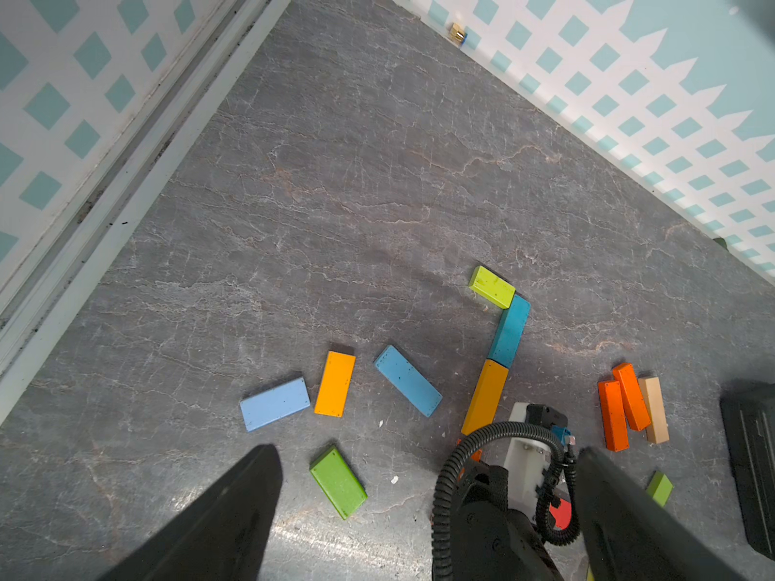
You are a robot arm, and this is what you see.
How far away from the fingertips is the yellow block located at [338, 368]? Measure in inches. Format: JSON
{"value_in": 10.6}
